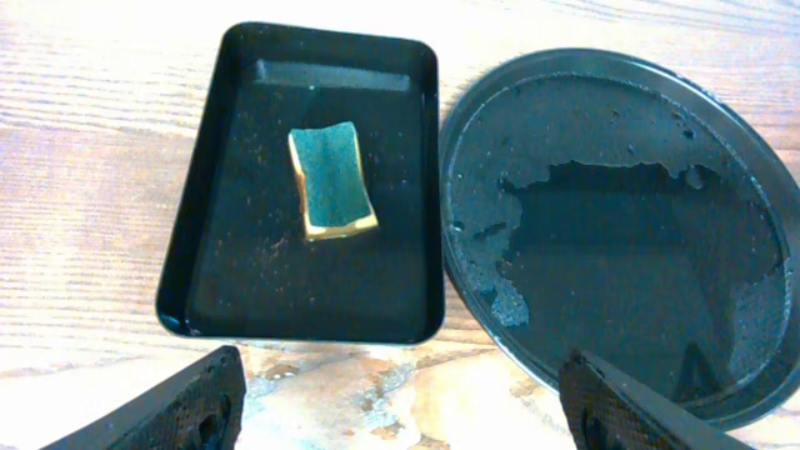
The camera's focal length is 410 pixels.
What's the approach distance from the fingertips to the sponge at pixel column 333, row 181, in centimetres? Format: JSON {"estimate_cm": 22.4}
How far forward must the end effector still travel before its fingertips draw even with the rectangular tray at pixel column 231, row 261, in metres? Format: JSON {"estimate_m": 0.191}
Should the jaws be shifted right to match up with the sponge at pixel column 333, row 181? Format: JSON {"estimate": false}
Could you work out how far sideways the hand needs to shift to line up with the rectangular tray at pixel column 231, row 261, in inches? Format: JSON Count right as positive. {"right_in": -5.1}
